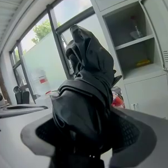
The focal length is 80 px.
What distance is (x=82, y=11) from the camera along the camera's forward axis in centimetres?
100.8

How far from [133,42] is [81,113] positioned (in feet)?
1.720

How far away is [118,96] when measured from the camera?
3.547 ft

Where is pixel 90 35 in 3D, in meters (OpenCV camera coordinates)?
(0.008, -0.063, 0.097)

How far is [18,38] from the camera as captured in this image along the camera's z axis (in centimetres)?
197.4

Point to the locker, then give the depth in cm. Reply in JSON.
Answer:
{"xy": [137, 41], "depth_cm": 39.9}

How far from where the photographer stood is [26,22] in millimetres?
1482

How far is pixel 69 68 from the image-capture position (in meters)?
1.476

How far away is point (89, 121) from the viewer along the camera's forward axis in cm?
8.0

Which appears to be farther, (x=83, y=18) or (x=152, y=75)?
(x=83, y=18)

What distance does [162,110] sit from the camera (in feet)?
1.383

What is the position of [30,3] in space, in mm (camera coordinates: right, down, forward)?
(-1165, -1551, 1051)

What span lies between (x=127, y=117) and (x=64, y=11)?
181.7cm

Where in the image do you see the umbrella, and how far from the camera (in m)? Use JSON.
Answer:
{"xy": [83, 87], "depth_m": 0.084}

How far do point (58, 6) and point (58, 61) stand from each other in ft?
3.821

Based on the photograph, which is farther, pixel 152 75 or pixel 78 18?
pixel 78 18

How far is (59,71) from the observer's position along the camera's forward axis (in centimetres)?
166.6

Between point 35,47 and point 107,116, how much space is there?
230.1cm
